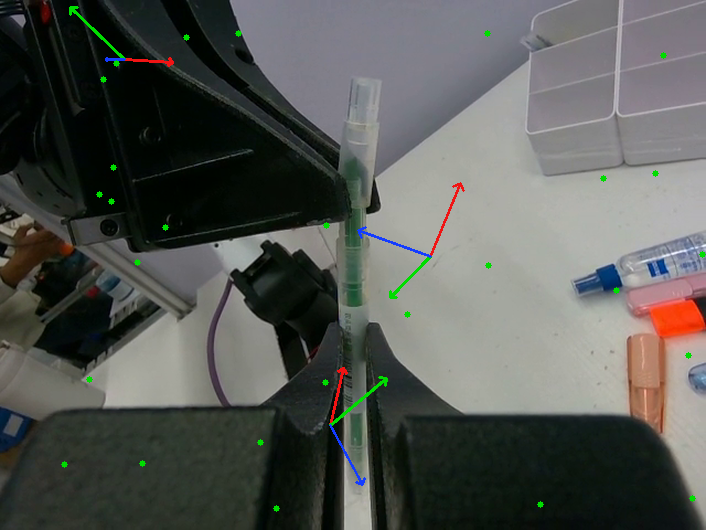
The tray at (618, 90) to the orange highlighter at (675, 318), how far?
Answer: 245 mm
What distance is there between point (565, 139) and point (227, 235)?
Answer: 466 mm
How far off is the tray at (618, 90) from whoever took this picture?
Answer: 445 mm
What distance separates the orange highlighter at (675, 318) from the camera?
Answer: 352 mm
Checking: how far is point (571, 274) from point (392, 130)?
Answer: 441 mm
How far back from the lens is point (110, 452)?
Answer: 32 mm
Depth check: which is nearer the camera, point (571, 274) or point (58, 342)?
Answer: Point (571, 274)
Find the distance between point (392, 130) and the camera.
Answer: 767 mm
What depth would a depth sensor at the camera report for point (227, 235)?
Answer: 138 mm
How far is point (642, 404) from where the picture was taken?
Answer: 330 mm
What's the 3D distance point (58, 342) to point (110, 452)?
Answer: 1829 mm
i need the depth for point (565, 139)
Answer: 489 mm
